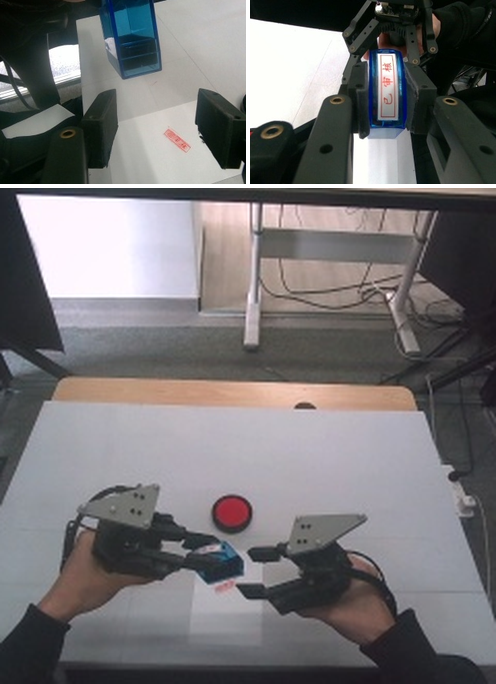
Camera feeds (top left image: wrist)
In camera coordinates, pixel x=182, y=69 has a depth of 11 inches.
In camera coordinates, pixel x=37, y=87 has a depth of 18 inches.
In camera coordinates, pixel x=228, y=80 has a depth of 10 inches.
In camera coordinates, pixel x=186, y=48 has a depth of 13 inches.
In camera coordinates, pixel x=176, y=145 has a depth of 8 inches.
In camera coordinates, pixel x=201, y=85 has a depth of 10 inches.
